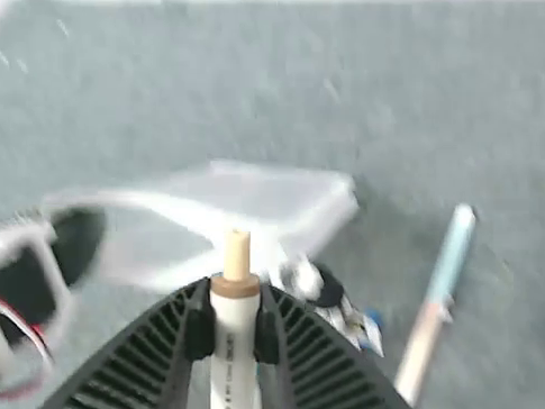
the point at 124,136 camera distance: 632 mm.
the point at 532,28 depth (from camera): 534 mm.
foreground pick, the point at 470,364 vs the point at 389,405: The point at 389,405.
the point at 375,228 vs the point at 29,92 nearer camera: The point at 375,228.
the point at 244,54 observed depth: 647 mm.
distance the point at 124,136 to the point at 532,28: 475 mm.
